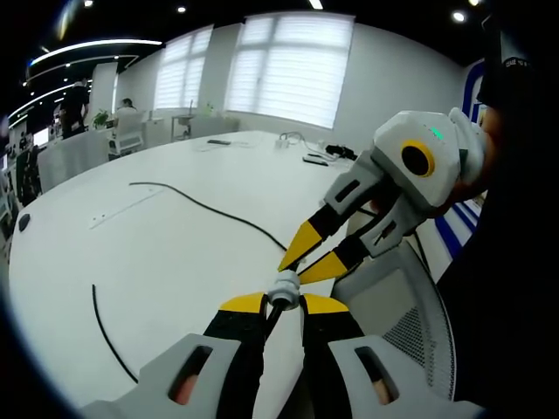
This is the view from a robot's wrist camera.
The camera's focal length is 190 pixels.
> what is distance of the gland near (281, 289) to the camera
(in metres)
0.12m
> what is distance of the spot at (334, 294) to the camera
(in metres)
0.34m
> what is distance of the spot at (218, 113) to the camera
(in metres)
2.76m
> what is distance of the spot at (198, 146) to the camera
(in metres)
1.08m
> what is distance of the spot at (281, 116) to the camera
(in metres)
2.45m
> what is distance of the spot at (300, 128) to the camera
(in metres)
2.41m
